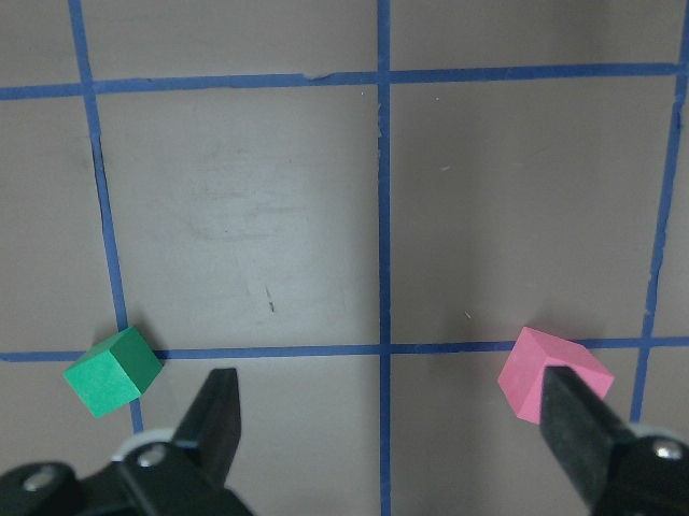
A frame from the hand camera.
Q1. How far away along the pointing direction is the pink cube at (536, 349) from the gripper fingertips?
A. 13 centimeters B. 25 centimeters
A1. B

Q2. How far left or right should I steer the arm to line up with the pink cube at (536, 349)?
A. 14 centimeters left B. 14 centimeters right
A2. B

